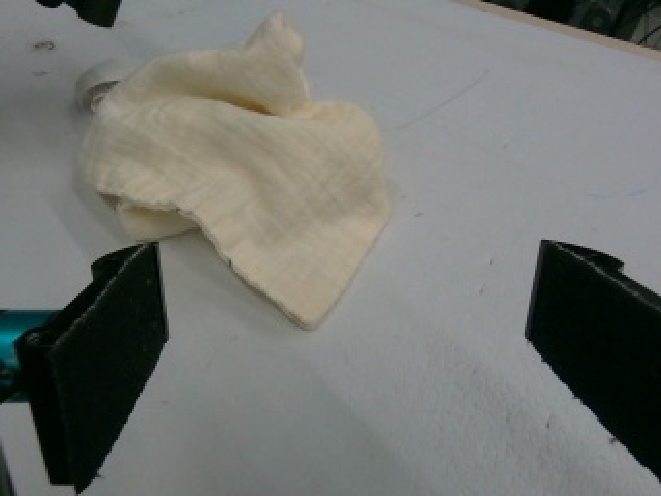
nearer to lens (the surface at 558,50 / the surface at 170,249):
the surface at 170,249
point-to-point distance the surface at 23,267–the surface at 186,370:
4.0 inches
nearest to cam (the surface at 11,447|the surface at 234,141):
the surface at 11,447
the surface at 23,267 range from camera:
7.8 inches
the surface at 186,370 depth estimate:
6.5 inches
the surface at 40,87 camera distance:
12.4 inches
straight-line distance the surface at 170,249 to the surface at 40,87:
8.3 inches
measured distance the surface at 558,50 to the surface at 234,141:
12.1 inches
